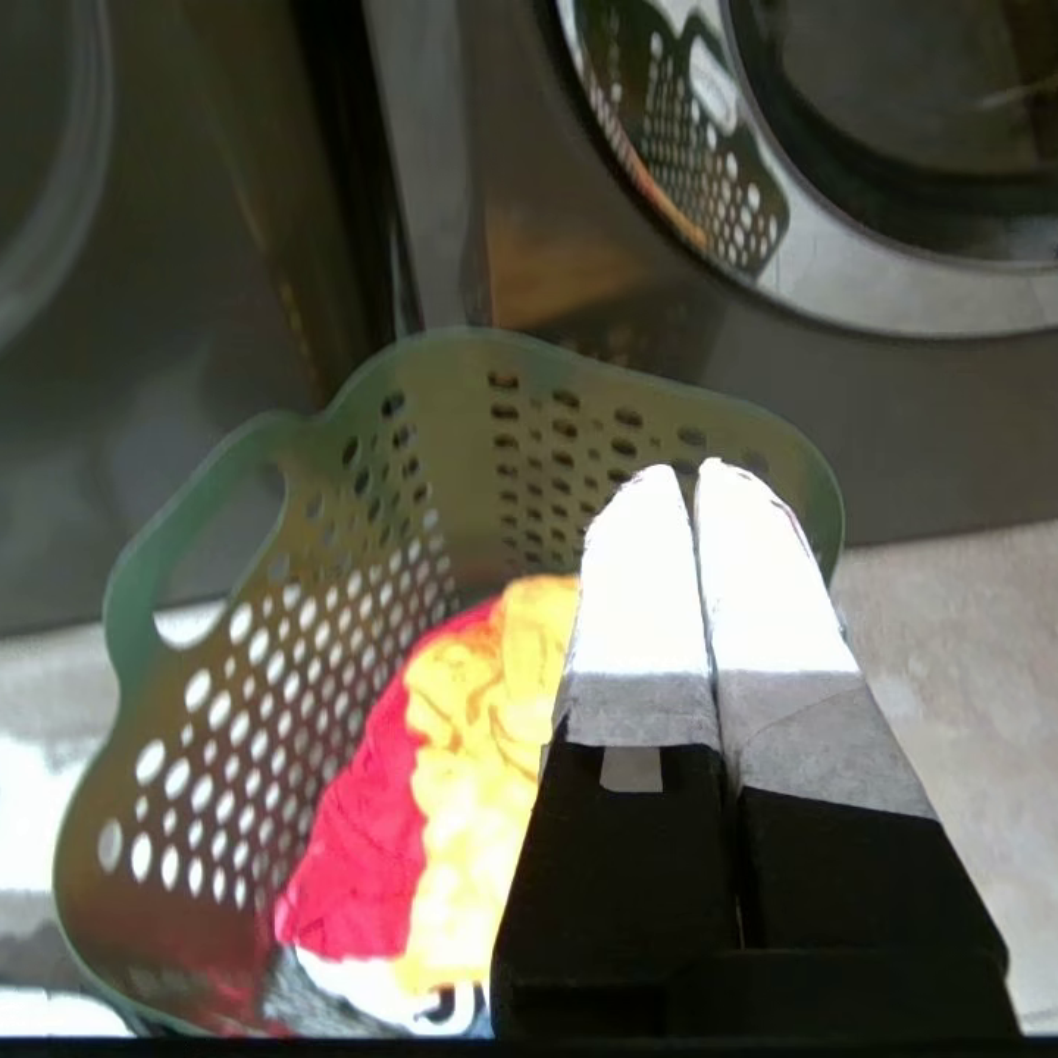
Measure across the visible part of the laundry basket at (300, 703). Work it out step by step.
True size ~ 39.1 cm
Edge pixels: (58, 915), (668, 382)
Size in pixels = sqrt((668 - 58)**2 + (915 - 382)**2) = 810 px
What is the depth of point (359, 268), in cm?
56.9
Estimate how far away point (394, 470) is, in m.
0.61
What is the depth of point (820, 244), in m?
0.51
